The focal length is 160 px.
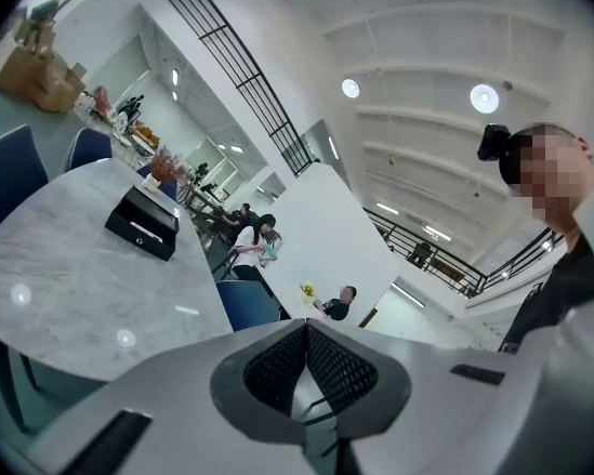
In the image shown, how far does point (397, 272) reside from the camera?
8.207 feet

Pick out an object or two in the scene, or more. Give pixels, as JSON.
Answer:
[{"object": "box", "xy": [141, 223]}]

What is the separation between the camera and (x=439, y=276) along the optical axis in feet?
11.044

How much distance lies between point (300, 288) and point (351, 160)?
222.46 inches

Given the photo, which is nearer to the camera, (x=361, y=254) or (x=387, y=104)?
(x=361, y=254)

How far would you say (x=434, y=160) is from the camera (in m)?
3.556

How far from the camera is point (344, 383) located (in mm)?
69

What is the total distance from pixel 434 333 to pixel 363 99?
689.0cm

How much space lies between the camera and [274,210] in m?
4.307

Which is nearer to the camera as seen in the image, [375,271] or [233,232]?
[375,271]

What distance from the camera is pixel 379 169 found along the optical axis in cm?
562.7

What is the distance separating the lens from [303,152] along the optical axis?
473.6cm

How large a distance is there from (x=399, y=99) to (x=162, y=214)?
535.2 centimetres

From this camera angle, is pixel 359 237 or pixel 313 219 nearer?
pixel 359 237

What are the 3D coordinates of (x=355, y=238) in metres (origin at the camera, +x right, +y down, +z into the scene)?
(1.101, 0.020, 2.970)

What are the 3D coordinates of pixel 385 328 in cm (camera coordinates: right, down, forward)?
(225.0, 233.4, 353.6)

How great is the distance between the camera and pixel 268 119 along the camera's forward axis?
11.876ft

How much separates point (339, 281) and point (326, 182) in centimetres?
251.2
